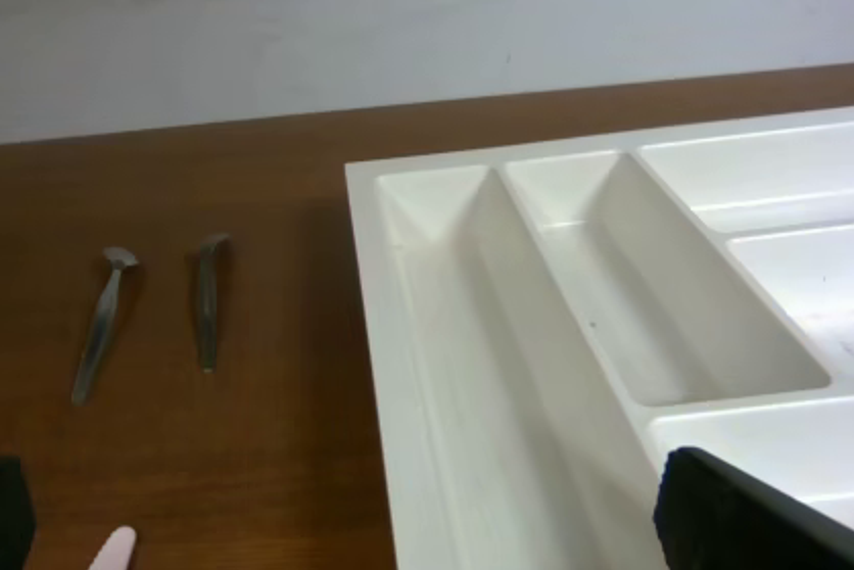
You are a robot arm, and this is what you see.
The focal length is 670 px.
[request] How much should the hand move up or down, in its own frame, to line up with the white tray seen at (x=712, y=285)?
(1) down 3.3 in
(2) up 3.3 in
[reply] (1) down 3.3 in
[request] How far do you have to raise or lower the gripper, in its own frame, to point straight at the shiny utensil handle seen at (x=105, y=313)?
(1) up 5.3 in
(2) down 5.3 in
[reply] (2) down 5.3 in
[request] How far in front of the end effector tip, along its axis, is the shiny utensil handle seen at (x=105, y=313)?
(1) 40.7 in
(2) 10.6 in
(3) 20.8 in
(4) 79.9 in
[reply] (2) 10.6 in
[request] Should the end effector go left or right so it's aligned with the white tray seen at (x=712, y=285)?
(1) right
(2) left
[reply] (1) right
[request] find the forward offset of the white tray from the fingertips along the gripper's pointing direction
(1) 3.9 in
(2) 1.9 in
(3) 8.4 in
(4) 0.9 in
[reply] (3) 8.4 in
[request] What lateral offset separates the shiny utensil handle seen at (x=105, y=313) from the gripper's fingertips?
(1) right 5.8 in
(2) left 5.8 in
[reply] (2) left 5.8 in
